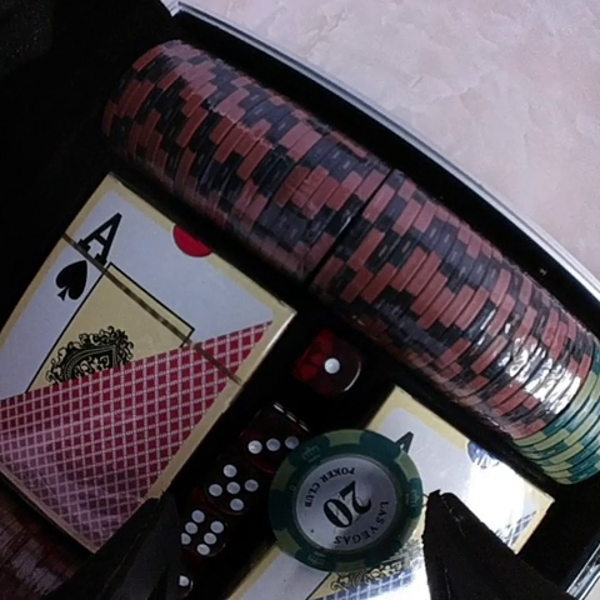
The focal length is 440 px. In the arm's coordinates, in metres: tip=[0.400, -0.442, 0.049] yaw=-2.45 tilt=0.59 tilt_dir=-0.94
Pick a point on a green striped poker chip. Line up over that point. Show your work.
Green striped poker chip: pixel (345, 496)
Where the gripper would land: (299, 508)
Gap right in the image ≈ 0.011 m
Gap up in the image ≈ 0.002 m
Image right, in the arm's axes = (cos(yaw), sin(yaw)) = (cos(-2.45), sin(-2.45)) = (-0.770, -0.638)
Image up, in the arm's axes = (-sin(yaw), cos(yaw)) = (0.638, -0.770)
Move = gap right · image right + gap up · image up = 0.011 · (-0.770, -0.638) + 0.002 · (0.638, -0.770) = (-0.007, -0.009) m
Goal = tip + move = (0.400, -0.442) + (-0.007, -0.009) = (0.393, -0.451) m
Distance to move = √((-0.007)² + (-0.009)²) = 0.011 m
Lined up already (within 0.02 m)? 0.011 < 0.02, so yes
